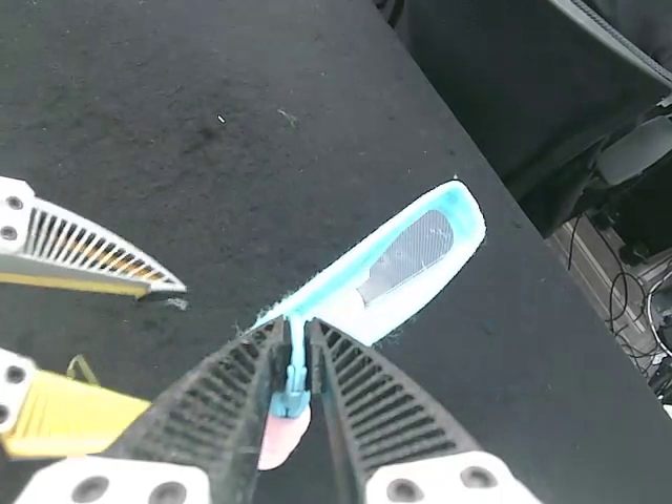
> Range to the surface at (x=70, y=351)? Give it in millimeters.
~321 mm
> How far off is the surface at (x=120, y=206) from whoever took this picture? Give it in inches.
~14.7 in
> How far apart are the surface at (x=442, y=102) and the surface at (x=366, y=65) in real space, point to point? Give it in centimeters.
~9.4 cm
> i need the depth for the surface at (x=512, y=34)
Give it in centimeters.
~60.0 cm
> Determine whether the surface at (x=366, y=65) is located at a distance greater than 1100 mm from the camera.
no
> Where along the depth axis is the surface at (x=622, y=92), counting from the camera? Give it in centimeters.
~55.6 cm
